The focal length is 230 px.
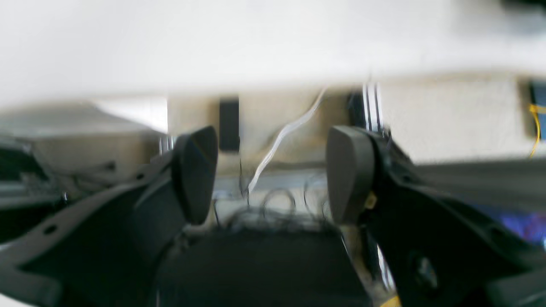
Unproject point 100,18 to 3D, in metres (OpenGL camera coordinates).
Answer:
(-0.167, 0.130, -0.216)

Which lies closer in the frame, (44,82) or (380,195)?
(380,195)

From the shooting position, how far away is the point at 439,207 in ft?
0.198

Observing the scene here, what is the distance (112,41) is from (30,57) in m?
0.094

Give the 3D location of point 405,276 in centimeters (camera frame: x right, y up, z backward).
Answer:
(4.0, -3.8, -7.2)

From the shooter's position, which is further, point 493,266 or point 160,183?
point 160,183

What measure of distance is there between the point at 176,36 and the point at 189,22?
0.65 inches

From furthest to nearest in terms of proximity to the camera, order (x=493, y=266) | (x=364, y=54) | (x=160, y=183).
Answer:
(x=364, y=54) > (x=160, y=183) > (x=493, y=266)

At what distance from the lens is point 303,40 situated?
184 millimetres

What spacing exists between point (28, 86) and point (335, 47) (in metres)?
0.295

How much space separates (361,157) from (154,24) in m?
0.225

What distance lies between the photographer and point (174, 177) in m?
0.082

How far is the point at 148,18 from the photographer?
0.210 metres

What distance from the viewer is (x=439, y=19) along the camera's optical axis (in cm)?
17.2

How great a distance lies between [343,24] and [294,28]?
0.038 metres

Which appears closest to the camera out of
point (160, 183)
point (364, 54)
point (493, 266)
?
point (493, 266)

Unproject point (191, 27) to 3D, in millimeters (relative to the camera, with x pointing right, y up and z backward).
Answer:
(-74, 111, -200)

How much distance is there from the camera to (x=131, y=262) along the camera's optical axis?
6.7cm

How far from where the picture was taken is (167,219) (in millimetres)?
81

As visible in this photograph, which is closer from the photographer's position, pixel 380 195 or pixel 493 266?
pixel 493 266

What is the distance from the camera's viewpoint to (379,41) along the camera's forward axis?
176mm

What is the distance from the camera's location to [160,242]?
78mm

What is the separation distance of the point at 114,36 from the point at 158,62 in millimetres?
56
